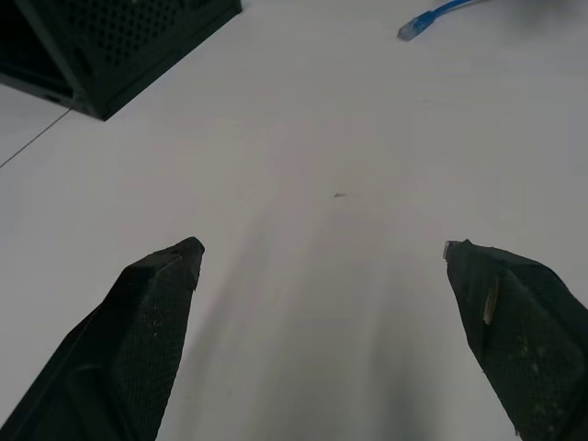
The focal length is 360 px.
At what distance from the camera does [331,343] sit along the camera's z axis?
154 millimetres

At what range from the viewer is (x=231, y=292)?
0.570ft

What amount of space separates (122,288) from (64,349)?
0.015 m

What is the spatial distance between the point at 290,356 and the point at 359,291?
0.140 feet

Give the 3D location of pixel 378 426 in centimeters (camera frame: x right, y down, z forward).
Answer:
(3.1, 7.5, 13.1)

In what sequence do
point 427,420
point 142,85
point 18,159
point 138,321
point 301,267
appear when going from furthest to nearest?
point 142,85 > point 18,159 > point 301,267 > point 427,420 > point 138,321

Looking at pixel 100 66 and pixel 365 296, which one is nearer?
pixel 365 296

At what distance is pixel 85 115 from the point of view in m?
0.273

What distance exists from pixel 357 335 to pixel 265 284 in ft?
0.165

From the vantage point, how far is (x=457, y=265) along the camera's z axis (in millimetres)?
95

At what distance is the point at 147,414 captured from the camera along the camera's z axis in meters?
0.067

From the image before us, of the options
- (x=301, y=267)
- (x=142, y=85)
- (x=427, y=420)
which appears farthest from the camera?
(x=142, y=85)

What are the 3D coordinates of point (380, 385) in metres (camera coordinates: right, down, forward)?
(0.034, 0.063, 0.139)

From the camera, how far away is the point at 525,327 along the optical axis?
68 millimetres

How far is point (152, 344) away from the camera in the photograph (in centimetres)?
6.9

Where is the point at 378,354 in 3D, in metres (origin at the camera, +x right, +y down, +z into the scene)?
(0.035, 0.053, 0.147)

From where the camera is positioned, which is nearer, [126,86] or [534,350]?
[534,350]

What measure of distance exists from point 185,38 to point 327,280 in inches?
10.35

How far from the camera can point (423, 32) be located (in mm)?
301

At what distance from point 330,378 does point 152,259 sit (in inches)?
3.72

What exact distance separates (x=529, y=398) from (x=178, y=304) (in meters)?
0.075

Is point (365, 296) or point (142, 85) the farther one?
point (142, 85)

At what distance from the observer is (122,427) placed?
0.061m
